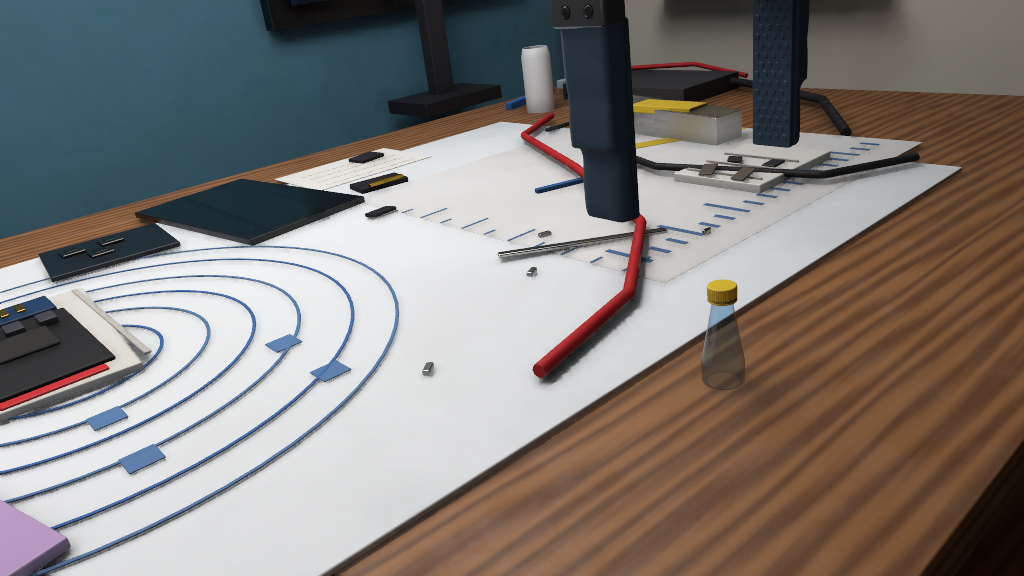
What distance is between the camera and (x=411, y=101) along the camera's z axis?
2061 millimetres

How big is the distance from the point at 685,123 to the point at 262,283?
2.663 ft

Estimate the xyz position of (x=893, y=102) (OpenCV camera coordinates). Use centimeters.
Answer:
(75.8, -36.9, 153.8)

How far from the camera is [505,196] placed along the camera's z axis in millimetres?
1232

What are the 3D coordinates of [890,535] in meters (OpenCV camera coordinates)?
(0.233, 0.152, 0.477)

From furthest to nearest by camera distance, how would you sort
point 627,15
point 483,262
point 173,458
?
point 627,15
point 483,262
point 173,458

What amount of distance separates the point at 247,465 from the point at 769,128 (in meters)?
0.47

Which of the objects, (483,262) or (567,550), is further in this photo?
(483,262)

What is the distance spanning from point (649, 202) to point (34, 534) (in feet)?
2.74

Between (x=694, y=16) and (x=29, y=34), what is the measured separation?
161.8 centimetres

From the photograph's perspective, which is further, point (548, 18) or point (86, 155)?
point (548, 18)

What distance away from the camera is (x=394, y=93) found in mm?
2179

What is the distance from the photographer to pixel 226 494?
23.15 inches

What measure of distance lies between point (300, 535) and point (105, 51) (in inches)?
59.89

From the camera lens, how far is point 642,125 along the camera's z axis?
149.7 centimetres

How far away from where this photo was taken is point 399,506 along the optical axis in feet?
1.80

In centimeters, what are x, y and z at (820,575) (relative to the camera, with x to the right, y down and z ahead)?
(18.1, 16.9, 45.4)

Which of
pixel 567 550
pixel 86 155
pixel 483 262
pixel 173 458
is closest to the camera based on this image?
pixel 567 550

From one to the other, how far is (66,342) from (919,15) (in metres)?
1.79

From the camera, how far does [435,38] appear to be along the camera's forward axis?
206.5 centimetres

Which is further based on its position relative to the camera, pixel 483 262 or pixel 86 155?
pixel 86 155

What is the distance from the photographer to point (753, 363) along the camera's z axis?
2.243ft

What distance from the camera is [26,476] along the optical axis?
0.65m
